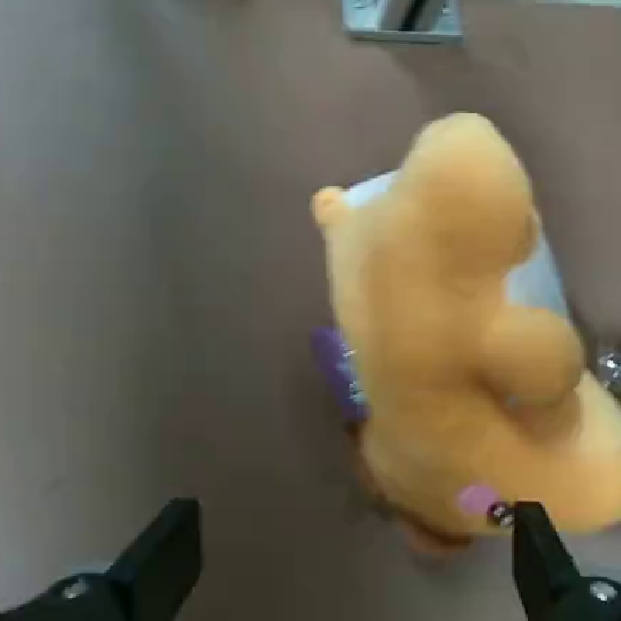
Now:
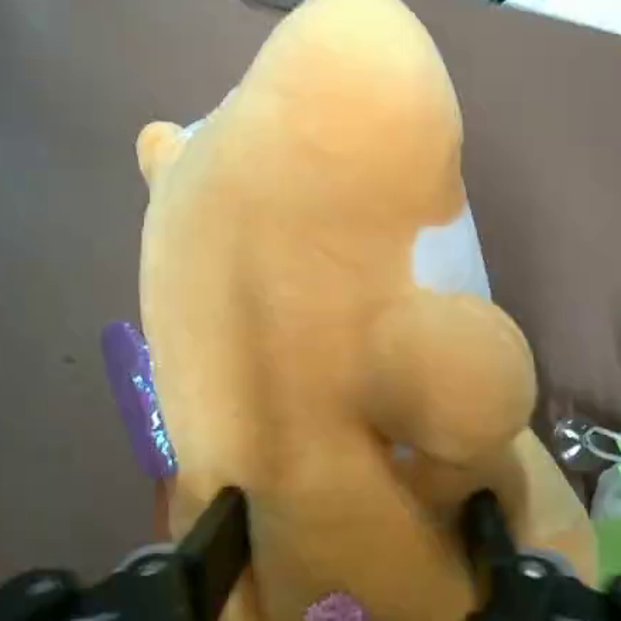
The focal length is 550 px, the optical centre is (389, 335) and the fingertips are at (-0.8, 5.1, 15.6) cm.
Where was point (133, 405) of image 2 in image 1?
[336, 380]
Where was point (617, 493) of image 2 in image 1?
out of view
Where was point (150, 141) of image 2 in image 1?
[323, 203]
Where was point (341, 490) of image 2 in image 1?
[471, 425]
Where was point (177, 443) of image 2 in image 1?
[369, 402]
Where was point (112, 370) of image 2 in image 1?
[319, 358]
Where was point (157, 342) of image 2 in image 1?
[351, 342]
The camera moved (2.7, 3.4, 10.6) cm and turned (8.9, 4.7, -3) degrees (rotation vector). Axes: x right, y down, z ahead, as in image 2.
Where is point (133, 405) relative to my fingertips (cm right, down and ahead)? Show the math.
In image 1: (336, 380)
Lens distortion: small
With the camera's turn undone = (336, 380) rotated by (-8.9, -4.7, 3) degrees = (283, 465)
Parallax in x = 283 - 133 = 150 px
Pixels from centre = 283 - 389 = -106 px
Depth = (focal length * move right - pixels from centre * move ahead) / parallax = (550 * 2.7 - (-106) * 10.6) / 150 = (1485 - (-1123.6)) / 150 = 2608.6 / 150 = 17.4 cm
Right of the camera = (x - centre x) * depth / focal length = (133 - 389) * 17.4 / 550 = -8.1 cm
Down from the camera = (y - centre y) * depth / focal length = (405 - 335) * 17.4 / 550 = 2.2 cm
From the fingertips = (right, down, depth) - fingertips = (-8.1, 2.2, 17.4) - (-0.8, 5.1, 15.6) = (-7.3, -2.9, 1.8) cm
Between the fingers? no
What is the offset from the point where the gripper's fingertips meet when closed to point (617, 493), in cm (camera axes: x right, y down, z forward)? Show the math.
In image 1: out of view, so can't triangulate
Depth ≈ 23.7 cm
Right of the camera = (x - centre x) * depth / focal length = (617 - 389) * 23.7 / 550 = 9.8 cm
Down from the camera = (y - centre y) * depth / focal length = (493 - 335) * 23.7 / 550 = 6.8 cm
From the fingertips = (right, down, depth) - fingertips = (9.8, 6.8, 23.7) - (-0.8, 5.1, 15.6) = (10.6, 1.7, 8.1) cm
Between the fingers? no
